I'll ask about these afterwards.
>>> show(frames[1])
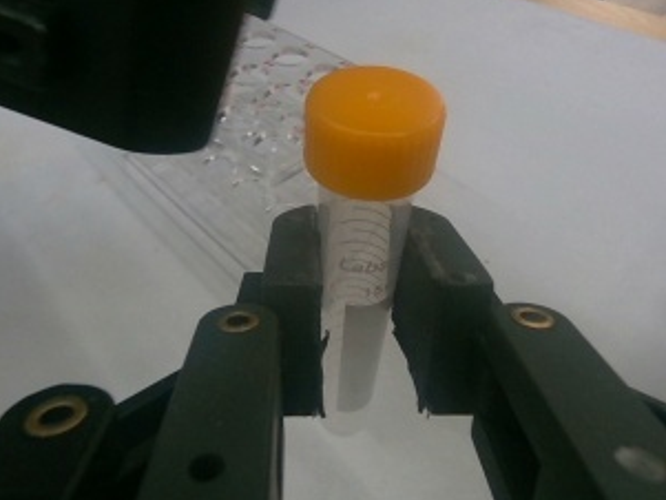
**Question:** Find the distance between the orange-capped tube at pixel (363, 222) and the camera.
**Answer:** Approx. 7.0 cm.

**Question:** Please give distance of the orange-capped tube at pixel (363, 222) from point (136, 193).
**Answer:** Approx. 22.8 cm.

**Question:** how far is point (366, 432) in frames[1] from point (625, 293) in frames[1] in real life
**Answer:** Approx. 13.6 cm.

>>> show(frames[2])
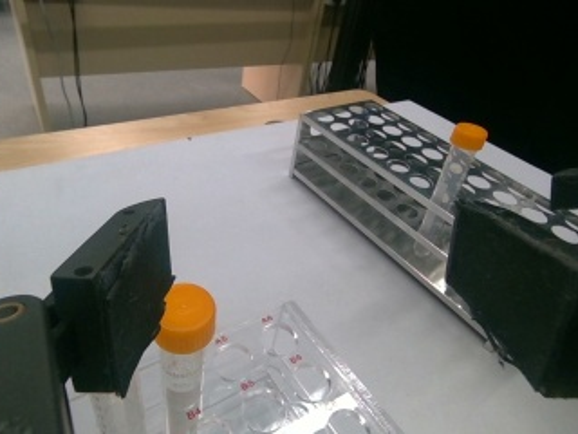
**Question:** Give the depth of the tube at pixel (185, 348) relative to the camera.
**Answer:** Approx. 12.1 cm.

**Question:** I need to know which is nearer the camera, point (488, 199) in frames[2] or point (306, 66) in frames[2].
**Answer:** Point (488, 199) in frames[2].

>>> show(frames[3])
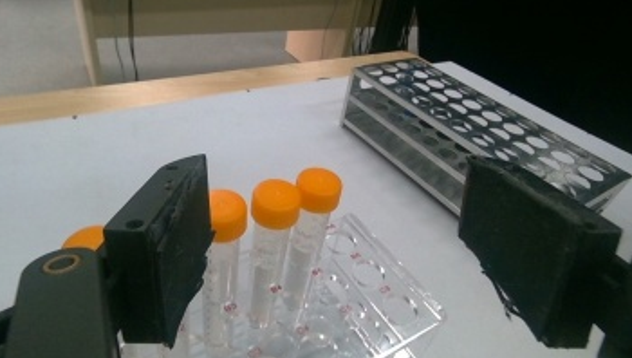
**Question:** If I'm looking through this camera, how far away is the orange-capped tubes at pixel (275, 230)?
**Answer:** Approx. 16.3 cm.

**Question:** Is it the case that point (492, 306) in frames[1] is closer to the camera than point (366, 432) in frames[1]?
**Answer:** Yes.

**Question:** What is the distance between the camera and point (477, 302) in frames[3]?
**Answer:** Approx. 29.4 cm.

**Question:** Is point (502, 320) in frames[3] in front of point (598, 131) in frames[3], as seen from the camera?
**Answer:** Yes.

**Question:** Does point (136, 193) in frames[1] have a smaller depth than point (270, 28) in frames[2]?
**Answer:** Yes.

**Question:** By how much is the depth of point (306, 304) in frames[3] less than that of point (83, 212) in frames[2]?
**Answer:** 13.9 cm.

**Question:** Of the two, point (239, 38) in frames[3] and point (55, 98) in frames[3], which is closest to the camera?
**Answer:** Point (55, 98) in frames[3].

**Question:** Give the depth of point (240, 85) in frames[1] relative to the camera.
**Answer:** Approx. 20.9 cm.

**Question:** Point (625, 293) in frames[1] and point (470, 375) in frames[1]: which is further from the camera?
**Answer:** Point (625, 293) in frames[1].

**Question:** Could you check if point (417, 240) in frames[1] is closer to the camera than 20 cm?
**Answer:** Yes.

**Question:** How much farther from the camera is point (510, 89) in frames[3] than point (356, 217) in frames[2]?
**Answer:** 93.2 cm.

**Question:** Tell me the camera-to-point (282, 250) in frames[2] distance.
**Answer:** Approx. 33.1 cm.

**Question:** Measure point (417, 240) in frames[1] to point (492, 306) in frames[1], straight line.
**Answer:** Approx. 1.7 cm.

